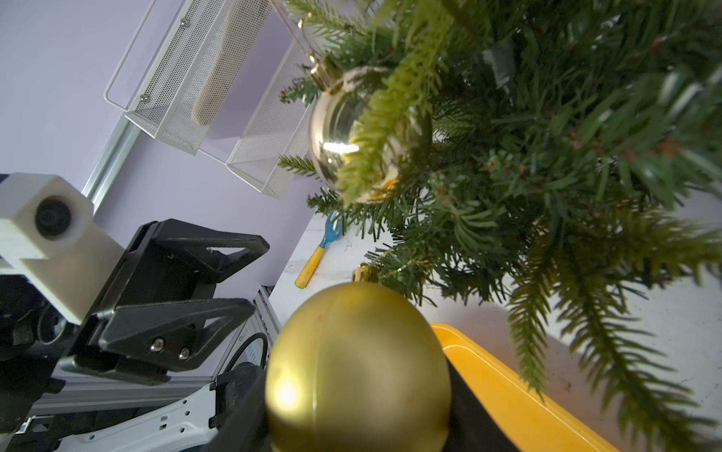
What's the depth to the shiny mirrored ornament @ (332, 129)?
Maybe 10.5 centimeters.
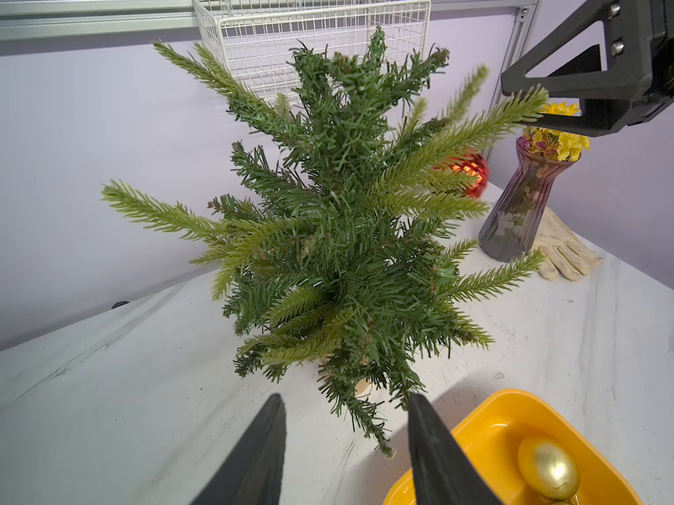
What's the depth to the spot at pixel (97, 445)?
Maybe 38.2 centimeters.
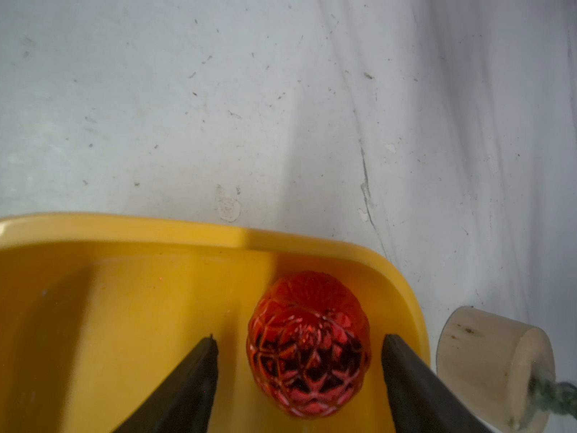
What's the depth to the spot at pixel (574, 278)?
Maybe 34.1 centimeters.
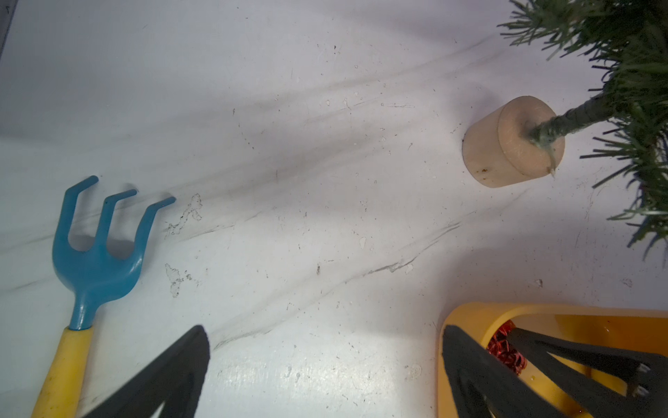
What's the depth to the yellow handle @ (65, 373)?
Maybe 17.9 centimeters.
